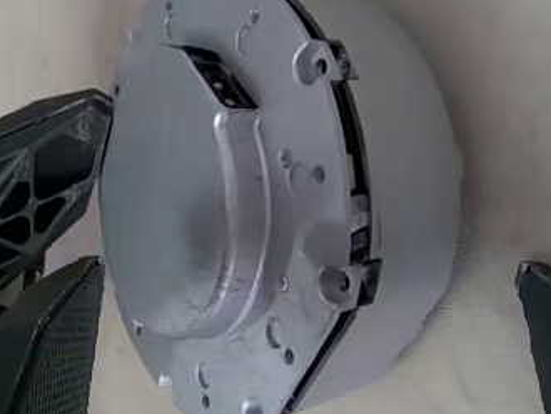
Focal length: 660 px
- Euclidean distance the spot at pixel (371, 246) to the lid @ (221, 202): 1 inch
- nearest pick (the spot at pixel (141, 246), the lid @ (221, 202)): the lid @ (221, 202)
- spatial distance the spot at pixel (232, 17) to the spot at pixel (141, 246): 2 inches
- lens-to-spot at pixel (513, 119) distance: 4 inches
